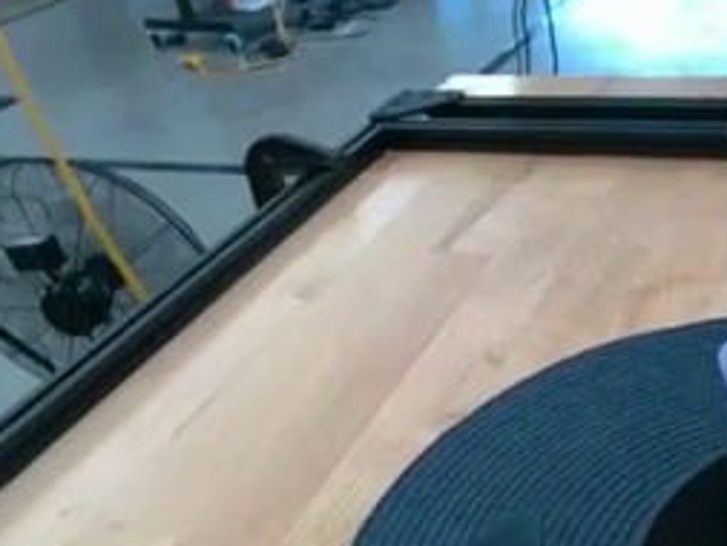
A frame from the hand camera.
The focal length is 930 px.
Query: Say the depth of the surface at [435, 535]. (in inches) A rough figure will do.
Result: ~15in.
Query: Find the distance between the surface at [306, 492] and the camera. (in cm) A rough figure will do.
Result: ~43cm.
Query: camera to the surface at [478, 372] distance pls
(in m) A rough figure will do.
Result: ~0.48m.
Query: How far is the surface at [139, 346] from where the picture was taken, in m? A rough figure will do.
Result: ~0.57m.
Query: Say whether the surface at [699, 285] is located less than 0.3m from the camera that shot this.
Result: No.
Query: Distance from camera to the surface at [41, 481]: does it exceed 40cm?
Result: Yes.
